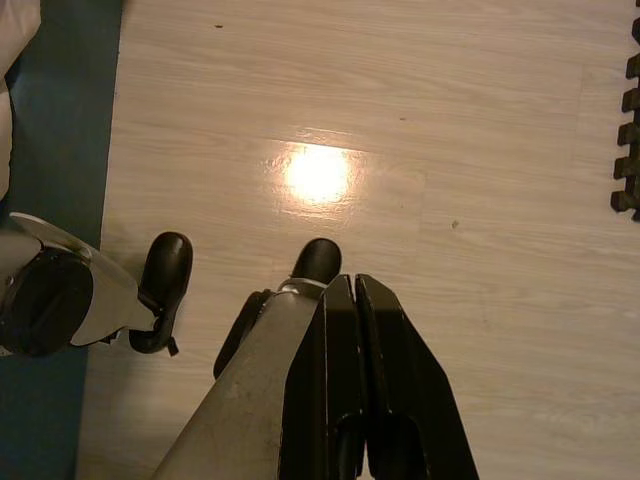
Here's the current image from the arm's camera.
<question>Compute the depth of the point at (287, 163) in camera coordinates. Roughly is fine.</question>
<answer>25 inches</answer>
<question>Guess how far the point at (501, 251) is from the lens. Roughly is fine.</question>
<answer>26 inches</answer>
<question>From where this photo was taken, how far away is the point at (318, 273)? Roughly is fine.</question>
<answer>24 inches</answer>
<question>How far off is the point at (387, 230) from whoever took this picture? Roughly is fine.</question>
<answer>26 inches</answer>
